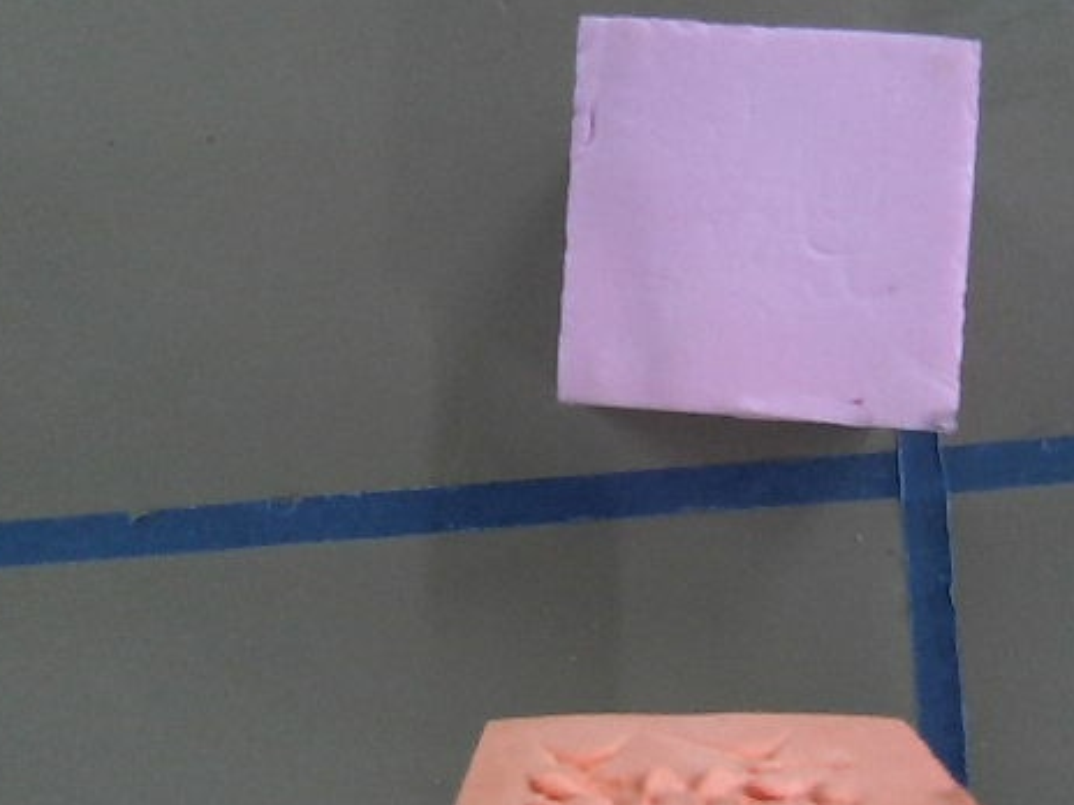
- distance from camera to the pink block at 767,220 (m): 0.165
- the pink block at 767,220 width, estimated (m): 0.062
